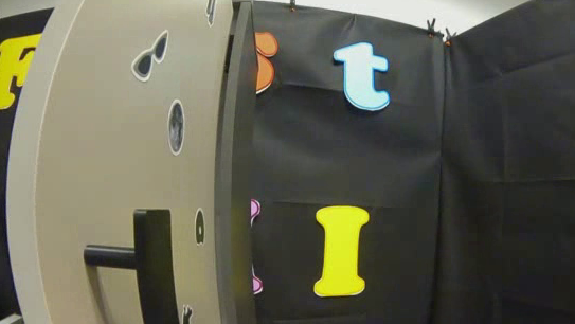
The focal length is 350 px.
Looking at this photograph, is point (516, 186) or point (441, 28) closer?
point (516, 186)

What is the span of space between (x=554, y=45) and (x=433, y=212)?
0.492 ft

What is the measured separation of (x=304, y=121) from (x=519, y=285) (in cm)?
16.8

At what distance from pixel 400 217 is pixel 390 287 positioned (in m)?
0.056

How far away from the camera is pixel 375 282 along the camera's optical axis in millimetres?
206

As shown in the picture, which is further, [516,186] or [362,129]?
[362,129]

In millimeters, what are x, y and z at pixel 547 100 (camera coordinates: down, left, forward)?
(-41, -134, 137)

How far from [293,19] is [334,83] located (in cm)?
5.9

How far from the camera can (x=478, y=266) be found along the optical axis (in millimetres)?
177

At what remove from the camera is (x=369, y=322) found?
7.95 inches

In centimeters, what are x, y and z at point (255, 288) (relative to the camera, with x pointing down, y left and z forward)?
(8.3, 2.1, 18.6)

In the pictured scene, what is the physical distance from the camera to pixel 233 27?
0.310ft

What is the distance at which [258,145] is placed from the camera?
200mm

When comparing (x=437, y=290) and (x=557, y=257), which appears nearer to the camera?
(x=557, y=257)

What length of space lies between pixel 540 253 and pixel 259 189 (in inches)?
6.38

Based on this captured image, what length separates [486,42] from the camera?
18.7 cm

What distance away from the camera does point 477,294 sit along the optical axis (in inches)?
6.81

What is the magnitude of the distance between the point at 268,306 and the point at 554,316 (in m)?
0.165

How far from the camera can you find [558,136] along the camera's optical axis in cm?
13.0

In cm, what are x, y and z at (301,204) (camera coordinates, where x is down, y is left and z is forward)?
(2.9, -0.8, 20.2)

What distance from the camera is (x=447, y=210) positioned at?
21.1 centimetres
